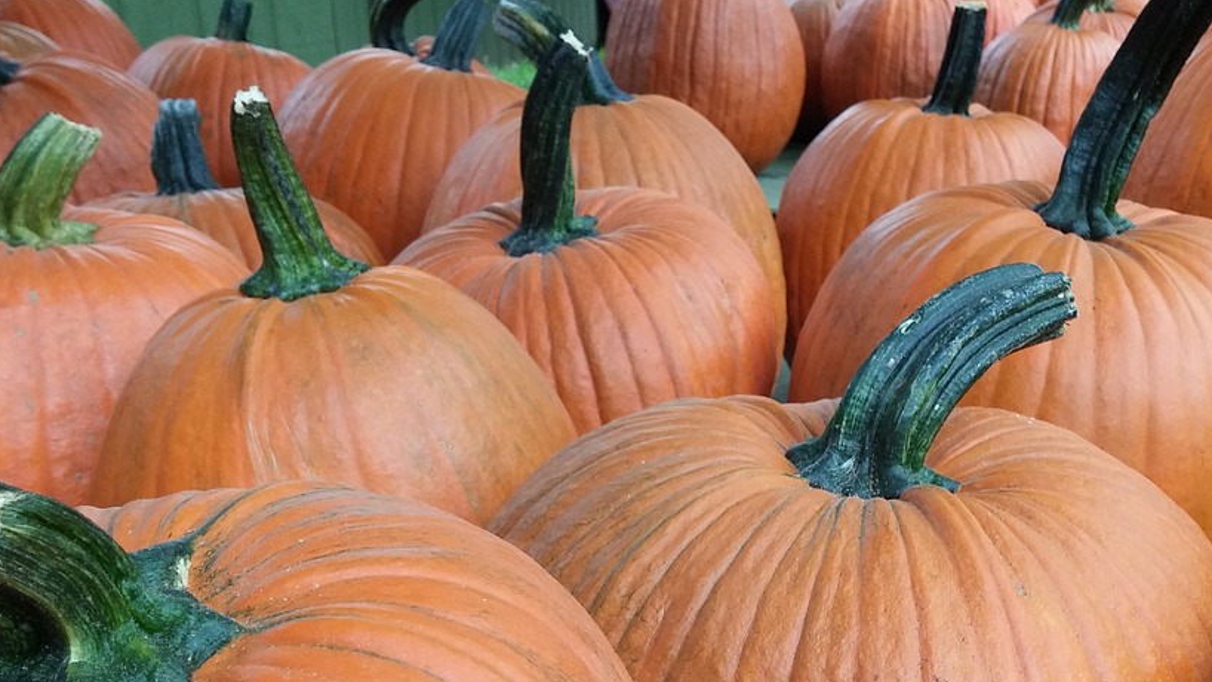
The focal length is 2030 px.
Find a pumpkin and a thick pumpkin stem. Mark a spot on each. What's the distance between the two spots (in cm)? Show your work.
Pumpkin: pixel (895, 654), depth ≈ 81.3 cm
Thick pumpkin stem: pixel (928, 381), depth ≈ 86.6 cm
Gap across the image ≈ 11.6 cm
Depth gap = 86.6 - 81.3 = 5.3 cm
Distance = sqrt(gap across the image^2 + depth gap^2) = sqrt(11.6^2 + 5.3^2) = 12.8 cm
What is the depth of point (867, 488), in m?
0.880
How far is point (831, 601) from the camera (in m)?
0.819
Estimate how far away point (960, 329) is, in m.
0.872
